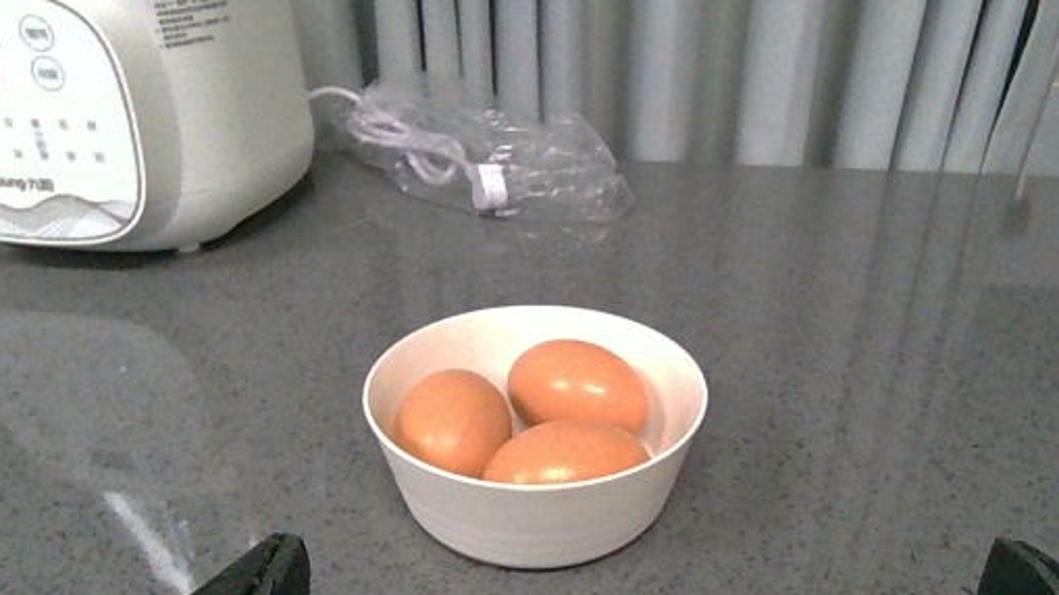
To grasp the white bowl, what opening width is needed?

10.8 centimeters.

